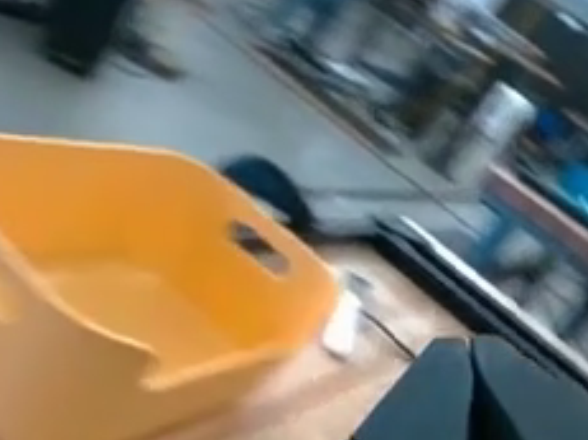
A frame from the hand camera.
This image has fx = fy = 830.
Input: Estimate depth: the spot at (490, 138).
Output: around 434.3 centimeters
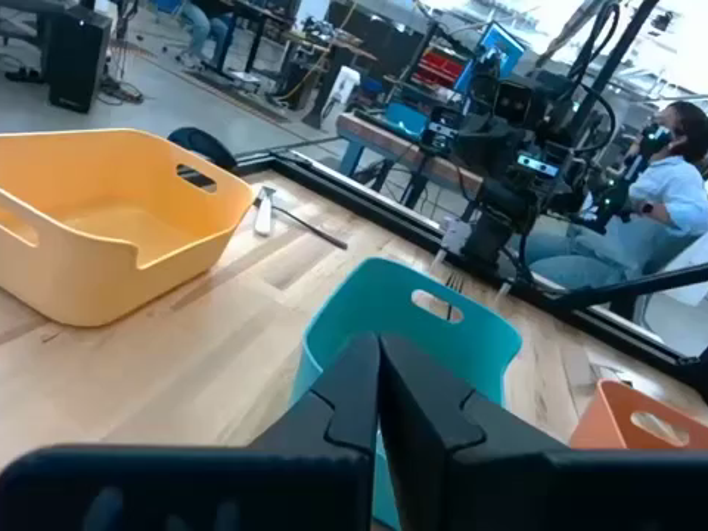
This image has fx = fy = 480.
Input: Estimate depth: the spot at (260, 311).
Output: around 41.4 centimeters
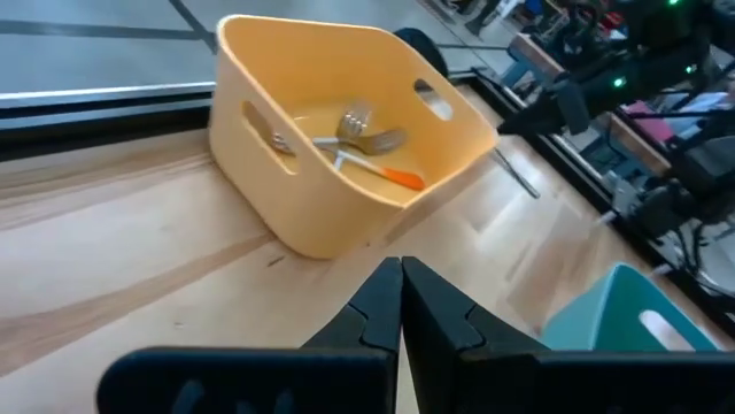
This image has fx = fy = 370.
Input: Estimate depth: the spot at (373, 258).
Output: around 26.0 centimeters
